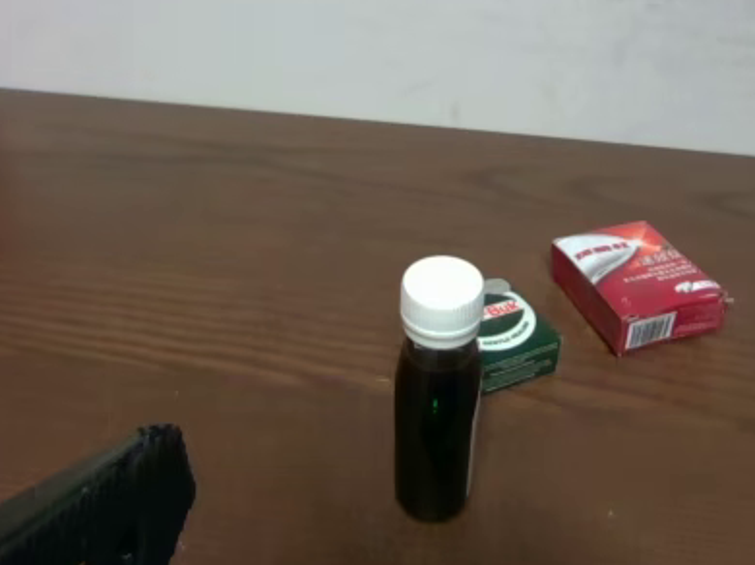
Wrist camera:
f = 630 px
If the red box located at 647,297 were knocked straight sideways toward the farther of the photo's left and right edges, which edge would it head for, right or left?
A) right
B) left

B

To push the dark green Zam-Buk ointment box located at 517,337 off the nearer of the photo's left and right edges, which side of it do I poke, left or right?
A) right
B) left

B

